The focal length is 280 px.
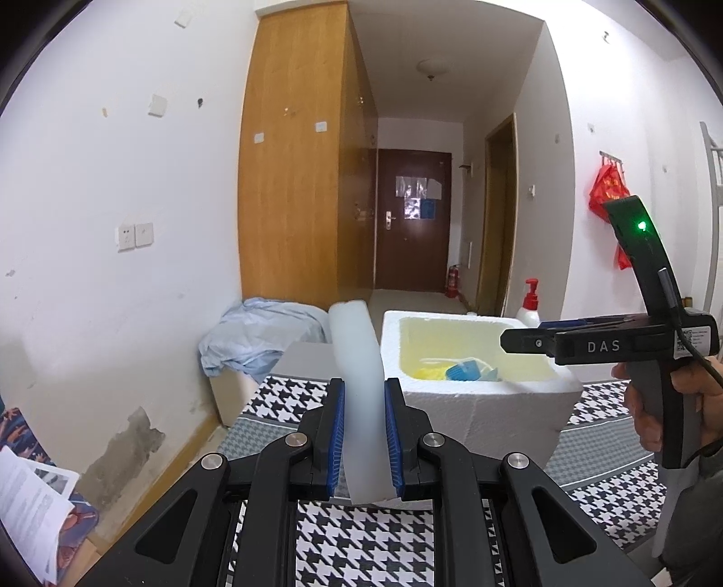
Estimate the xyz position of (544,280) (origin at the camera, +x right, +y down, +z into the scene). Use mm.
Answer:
(1140, -215, 1481)

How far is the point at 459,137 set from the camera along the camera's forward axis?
3224 mm

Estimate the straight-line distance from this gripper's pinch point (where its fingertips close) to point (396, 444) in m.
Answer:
0.052

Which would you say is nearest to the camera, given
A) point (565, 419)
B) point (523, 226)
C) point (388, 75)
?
point (565, 419)

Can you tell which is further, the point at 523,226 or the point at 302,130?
the point at 523,226

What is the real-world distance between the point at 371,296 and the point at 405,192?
60.87 inches

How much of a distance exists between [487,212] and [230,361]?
2.653 m

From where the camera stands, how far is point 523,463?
0.063m

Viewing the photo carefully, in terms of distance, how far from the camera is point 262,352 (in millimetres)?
1102

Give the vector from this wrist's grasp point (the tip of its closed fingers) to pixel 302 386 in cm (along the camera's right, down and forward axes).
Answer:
(-10.5, 9.1, 33.4)

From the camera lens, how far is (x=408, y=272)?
395.3 centimetres

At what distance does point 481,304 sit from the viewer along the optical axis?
2846 mm

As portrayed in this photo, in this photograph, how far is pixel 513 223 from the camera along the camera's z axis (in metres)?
1.931

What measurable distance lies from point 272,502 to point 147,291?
43.76 inches

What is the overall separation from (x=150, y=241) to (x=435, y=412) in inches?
43.73

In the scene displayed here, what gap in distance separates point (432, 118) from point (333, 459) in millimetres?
4281

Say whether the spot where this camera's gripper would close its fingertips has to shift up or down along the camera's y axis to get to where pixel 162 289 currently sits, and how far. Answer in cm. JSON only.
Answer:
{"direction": "up", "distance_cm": 13.4}

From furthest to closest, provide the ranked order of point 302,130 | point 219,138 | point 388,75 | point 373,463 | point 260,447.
point 388,75, point 302,130, point 219,138, point 260,447, point 373,463

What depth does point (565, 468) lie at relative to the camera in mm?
256

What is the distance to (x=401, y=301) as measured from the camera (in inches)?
138.57

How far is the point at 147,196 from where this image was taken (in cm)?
73.7

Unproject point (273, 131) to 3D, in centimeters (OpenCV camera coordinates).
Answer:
(-49.9, -100.9, 123.2)

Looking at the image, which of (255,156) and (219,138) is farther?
(255,156)

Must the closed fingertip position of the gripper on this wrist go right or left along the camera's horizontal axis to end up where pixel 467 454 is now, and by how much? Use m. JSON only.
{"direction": "right", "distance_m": 0.031}

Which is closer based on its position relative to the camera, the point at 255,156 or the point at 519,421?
the point at 519,421

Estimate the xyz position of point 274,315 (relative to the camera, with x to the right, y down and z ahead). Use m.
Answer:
(-0.461, 0.008, 1.395)

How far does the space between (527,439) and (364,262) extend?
2629 mm
